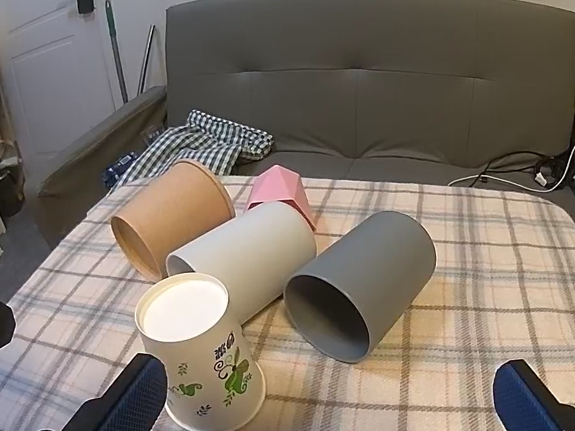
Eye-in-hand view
Would a robot that picked up the grey cup seen at 355,290 and carried it to the pink box seen at 280,183 need to move it farther from the camera or closer to the camera? -> farther
If the grey cup seen at 355,290 marks the destination, how far should the brown paper tub seen at 184,204 travel left/right, up/down and forward/back as the camera sees it? A rough figure will do. -> right: 14 cm, then down: 6 cm, then back: 9 cm
With respect to the paper cup seen at 188,324, is the pink box seen at 280,183 on the right or the left as seen in the photo? -> right
With respect to the picture, does the paper cup seen at 188,324 head down or up to reach the pink box seen at 280,183? -> up
For grasp planning: is the width of the grey cup seen at 355,290 less than 2.7 cm? -> no
To get the paper cup seen at 188,324 over to the pink box seen at 280,183, would it have to move closer to the camera or farther from the camera? -> farther
